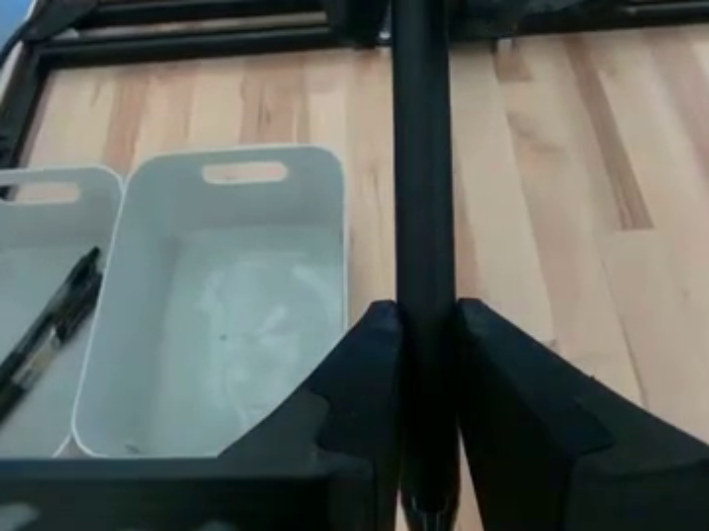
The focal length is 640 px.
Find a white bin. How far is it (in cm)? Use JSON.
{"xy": [222, 312], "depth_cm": 43.5}
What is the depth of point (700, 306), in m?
0.42
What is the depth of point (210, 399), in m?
0.40
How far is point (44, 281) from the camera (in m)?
0.45
